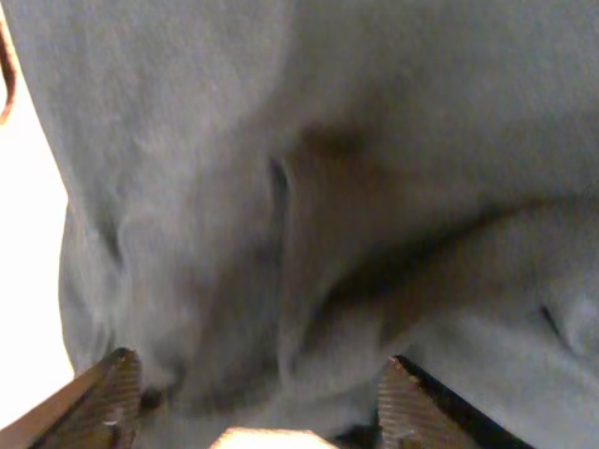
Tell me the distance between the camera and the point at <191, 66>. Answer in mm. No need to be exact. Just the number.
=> 151
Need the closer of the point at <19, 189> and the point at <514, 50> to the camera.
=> point at <514, 50>
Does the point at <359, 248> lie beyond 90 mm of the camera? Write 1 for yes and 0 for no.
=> 1
